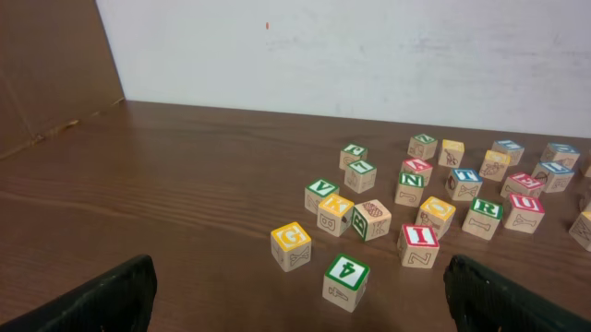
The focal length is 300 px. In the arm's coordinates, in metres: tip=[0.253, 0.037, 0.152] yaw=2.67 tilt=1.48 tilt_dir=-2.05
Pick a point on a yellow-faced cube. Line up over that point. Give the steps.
Yellow-faced cube: pixel (290, 238)
Going straight down, the gripper lands: below the image
Offset right in the image ≈ -0.003 m
Offset up in the image ≈ 0.145 m
Image right, in the arm's axes = (cos(yaw), sin(yaw)) = (cos(2.67), sin(2.67)) = (-0.891, 0.454)
Image up, in the arm's axes = (-sin(yaw), cos(yaw)) = (-0.454, -0.891)
Move = offset right * image right + offset up * image up = -0.003 * (-0.891, 0.454) + 0.145 * (-0.454, -0.891) = (-0.063, -0.131) m
Target = tip + move = (0.253, 0.037) + (-0.063, -0.131) = (0.190, -0.094) m
Distance to move = sqrt((-0.063)^2 + (-0.131)^2) = 0.145 m
Lined up already (within 0.02 m)? 0.145 >= 0.02, so no
